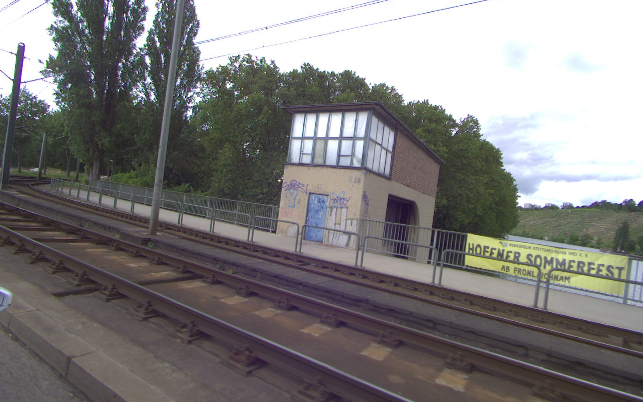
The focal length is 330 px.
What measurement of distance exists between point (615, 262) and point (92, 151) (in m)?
44.9

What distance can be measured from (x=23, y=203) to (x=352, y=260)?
12681 mm

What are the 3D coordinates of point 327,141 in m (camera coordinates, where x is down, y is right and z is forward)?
(-2.76, 0.20, 13.87)

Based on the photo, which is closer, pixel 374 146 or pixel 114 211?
pixel 374 146

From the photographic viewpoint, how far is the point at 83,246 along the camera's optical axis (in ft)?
22.3

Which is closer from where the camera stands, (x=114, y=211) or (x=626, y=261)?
(x=626, y=261)

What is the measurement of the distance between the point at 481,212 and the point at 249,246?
5295cm

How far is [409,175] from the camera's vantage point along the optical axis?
56.8ft

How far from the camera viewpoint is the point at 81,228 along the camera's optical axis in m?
9.36

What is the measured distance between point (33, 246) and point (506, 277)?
11.4 metres

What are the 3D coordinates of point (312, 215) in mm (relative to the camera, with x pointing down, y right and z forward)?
(224, -445, 14003)

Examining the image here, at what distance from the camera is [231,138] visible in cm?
3733

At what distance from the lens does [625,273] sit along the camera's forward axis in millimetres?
8693

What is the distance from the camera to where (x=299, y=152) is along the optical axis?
47.5ft

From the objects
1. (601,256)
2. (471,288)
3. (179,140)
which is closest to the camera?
(471,288)

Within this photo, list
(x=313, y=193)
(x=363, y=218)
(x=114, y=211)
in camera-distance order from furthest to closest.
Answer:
(x=114, y=211) → (x=313, y=193) → (x=363, y=218)

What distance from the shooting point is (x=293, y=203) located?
14.4 m

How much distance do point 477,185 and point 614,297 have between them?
47.5m

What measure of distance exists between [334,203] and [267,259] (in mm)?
5521

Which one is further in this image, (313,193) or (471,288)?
(313,193)

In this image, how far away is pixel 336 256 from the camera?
1070 cm

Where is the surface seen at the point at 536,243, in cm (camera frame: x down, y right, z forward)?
(96, 629, 976)

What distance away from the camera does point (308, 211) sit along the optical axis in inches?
554
